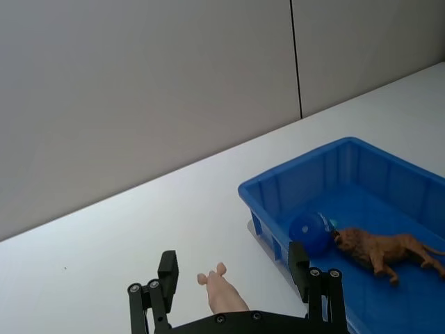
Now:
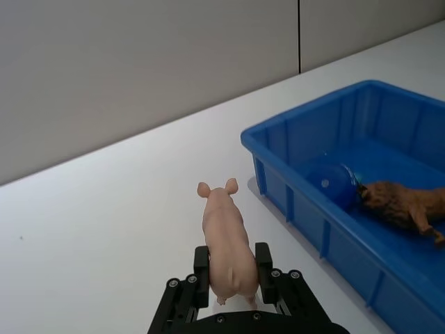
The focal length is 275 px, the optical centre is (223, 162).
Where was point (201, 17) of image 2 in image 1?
[211, 79]
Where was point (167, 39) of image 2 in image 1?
[184, 98]
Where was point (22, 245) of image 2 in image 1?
[66, 273]
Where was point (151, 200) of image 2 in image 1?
[167, 238]
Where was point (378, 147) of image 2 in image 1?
[360, 193]
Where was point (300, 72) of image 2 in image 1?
[301, 117]
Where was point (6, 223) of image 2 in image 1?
[54, 254]
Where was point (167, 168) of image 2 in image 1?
[182, 209]
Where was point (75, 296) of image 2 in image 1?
[107, 317]
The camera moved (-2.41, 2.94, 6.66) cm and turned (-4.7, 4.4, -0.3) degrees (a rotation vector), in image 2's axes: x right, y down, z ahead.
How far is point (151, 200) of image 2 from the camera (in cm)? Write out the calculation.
Match in image 1: (167, 238)
Lens distortion: small
Corrected for the turn = (167, 238) rotated by (4.7, -4.4, 0.3) degrees = (146, 215)
Disparity in y = 215 - 200 = 15 px
Pixels from centre = 215 - 162 = 53 px
Depth = (focal length × move down - pixels from centre × move ahead) / disparity = (275 × 2.94 - 53 × 6.66) / 15 = (808.5 - 352.98) / 15 = 455.52 / 15 = 30.4 cm
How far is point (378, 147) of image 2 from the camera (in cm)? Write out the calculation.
Match in image 1: (360, 193)
Lens distortion: small
Corrected for the turn = (360, 193) rotated by (4.7, -4.4, 0.3) degrees = (334, 170)
Disparity in x = 334 - 378 = -44 px
Pixels from centre = 334 - 223 = 111 px
Depth = (focal length × move right - pixels from centre × move ahead) / disparity = (275 × (-2.41) - 111 × 6.66) / (-44) = (-662.75 - 739.26) / (-44) = -1402.01 / (-44) = 31.9 cm
